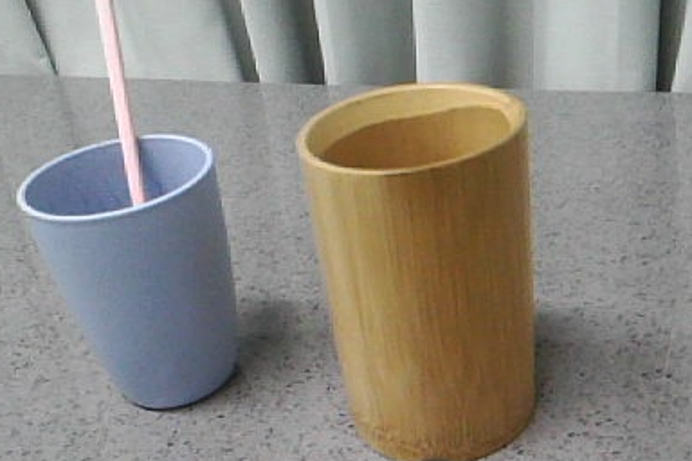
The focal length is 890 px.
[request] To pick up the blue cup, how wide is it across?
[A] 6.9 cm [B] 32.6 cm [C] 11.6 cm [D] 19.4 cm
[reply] A
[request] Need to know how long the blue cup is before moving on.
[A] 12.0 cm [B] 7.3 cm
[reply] A
